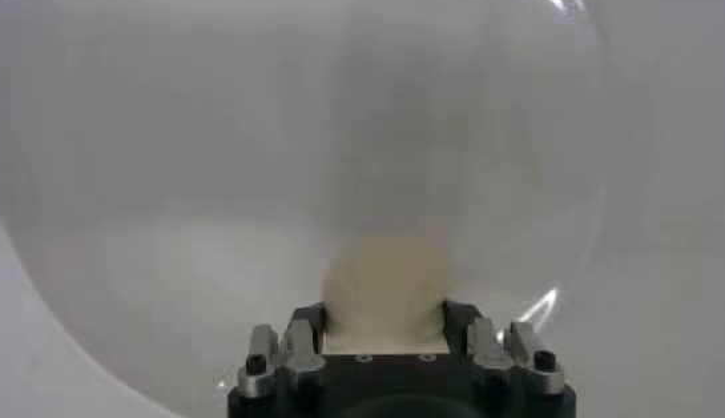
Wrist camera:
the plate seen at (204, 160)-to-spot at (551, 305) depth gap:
4 centimetres.
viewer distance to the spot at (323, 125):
24 centimetres.
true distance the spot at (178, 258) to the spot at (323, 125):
10 centimetres.
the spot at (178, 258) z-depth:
23 centimetres.
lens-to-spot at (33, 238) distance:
21 centimetres.
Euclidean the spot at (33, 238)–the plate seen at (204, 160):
9 centimetres.
